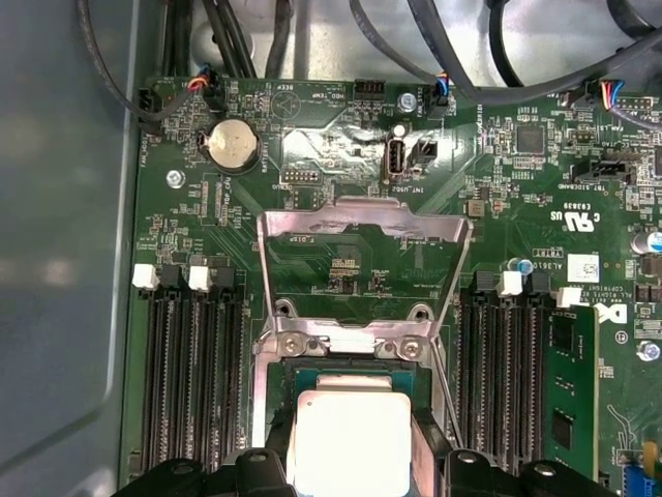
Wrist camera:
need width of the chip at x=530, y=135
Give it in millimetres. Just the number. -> 11
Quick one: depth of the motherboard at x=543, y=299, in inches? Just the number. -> 6.1
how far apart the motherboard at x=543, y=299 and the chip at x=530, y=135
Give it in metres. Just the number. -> 0.068
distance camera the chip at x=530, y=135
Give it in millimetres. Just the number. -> 170
